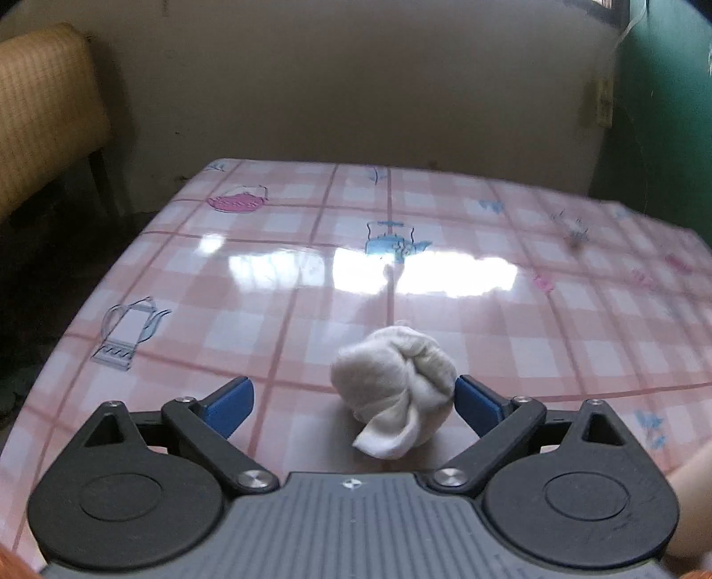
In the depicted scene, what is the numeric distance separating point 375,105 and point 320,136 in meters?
0.18

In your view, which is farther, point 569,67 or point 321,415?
point 569,67

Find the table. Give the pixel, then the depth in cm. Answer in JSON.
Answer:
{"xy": [311, 249], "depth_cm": 26.1}

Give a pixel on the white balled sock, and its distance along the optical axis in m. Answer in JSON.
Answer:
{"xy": [394, 387], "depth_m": 0.127}

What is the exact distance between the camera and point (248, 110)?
798 millimetres

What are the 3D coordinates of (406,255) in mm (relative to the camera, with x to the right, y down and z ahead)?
(41, -38, 261)

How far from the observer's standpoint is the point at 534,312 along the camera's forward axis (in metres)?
0.22

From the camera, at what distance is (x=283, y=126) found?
0.84 metres

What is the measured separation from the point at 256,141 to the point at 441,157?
21.92 inches

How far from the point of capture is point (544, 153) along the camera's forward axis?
34.69 inches

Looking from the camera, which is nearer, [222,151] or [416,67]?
[416,67]

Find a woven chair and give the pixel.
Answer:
[45, 111]

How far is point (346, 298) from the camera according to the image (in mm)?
223

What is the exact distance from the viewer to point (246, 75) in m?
0.72

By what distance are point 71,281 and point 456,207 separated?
3.850 ft

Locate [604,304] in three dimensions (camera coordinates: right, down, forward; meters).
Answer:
(0.218, 0.001, 0.230)

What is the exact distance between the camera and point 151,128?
789 mm

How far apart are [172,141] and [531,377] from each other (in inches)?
43.06

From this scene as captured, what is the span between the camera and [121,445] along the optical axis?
0.198 ft

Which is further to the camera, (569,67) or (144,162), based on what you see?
(144,162)
